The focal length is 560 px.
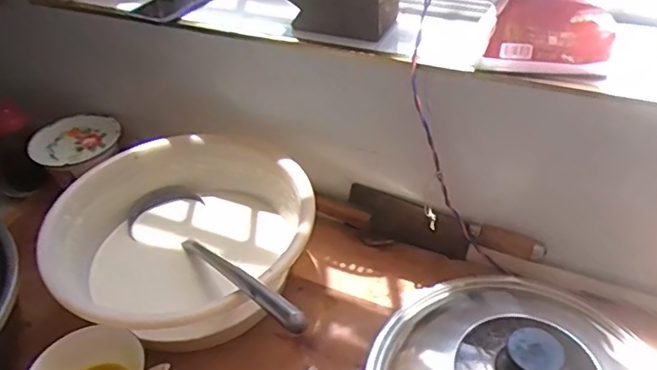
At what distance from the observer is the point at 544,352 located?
1.938 feet

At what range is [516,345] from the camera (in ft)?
1.958

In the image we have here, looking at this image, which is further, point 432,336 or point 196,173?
point 196,173

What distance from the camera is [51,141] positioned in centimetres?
107.1

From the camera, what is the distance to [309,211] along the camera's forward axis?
2.440 ft

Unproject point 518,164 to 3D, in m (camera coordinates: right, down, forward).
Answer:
(0.248, -0.027, 0.727)

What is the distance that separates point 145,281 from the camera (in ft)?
2.768

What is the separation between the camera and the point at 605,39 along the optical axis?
2.057ft

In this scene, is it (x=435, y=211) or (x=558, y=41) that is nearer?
(x=558, y=41)

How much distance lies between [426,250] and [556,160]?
0.809ft

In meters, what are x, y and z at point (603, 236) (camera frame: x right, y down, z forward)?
(0.391, 0.073, 0.792)

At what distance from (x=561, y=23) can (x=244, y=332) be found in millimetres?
550

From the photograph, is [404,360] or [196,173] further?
[196,173]

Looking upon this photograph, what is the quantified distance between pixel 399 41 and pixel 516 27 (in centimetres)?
20.9

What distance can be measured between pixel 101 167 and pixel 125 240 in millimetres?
117

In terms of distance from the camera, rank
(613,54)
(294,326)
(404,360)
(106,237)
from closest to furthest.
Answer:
(294,326)
(613,54)
(404,360)
(106,237)

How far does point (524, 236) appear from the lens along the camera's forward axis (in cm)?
79.1

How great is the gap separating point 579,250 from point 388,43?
0.405 metres

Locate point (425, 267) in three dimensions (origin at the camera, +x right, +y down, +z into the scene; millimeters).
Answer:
(151, 128, 866)

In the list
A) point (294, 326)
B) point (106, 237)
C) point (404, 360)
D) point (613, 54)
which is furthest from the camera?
point (106, 237)

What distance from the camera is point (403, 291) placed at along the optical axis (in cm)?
79.1

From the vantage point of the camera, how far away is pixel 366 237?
892 mm

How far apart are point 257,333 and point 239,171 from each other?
0.924 feet
